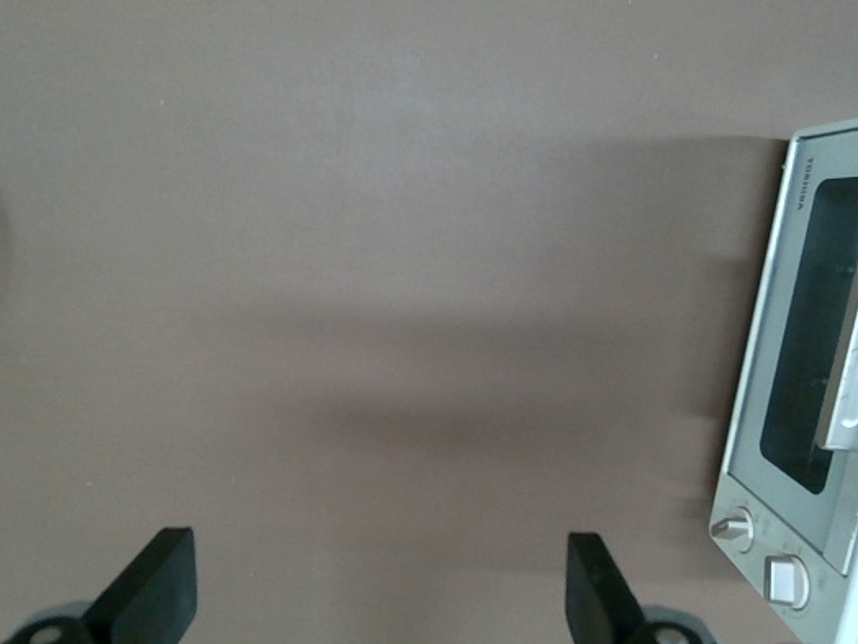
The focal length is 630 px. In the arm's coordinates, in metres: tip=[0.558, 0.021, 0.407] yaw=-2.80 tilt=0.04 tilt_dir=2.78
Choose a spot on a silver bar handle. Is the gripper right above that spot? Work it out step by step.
Silver bar handle: at (842, 430)
Where the gripper would land: (410, 304)
Error right in the image ≈ 0.272 m
Error up in the image ≈ -0.059 m
Image right, in the arm's axes = (cos(yaw), sin(yaw)) = (cos(-2.80), sin(-2.80)) = (-0.942, -0.335)
Image up, in the arm's axes = (-sin(yaw), cos(yaw)) = (0.335, -0.942)
Move = error right × image right + error up × image up = 0.272 × (-0.942, -0.335) + (-0.059) × (0.335, -0.942) = (-0.276, -0.036) m
Goal = tip + move = (0.558, 0.021) + (-0.276, -0.036) = (0.282, -0.015) m
Length of the move = √((-0.276)² + (-0.036)²) = 0.278 m
Lined up (within 0.02 m)? 0.278 ≥ 0.02, so no
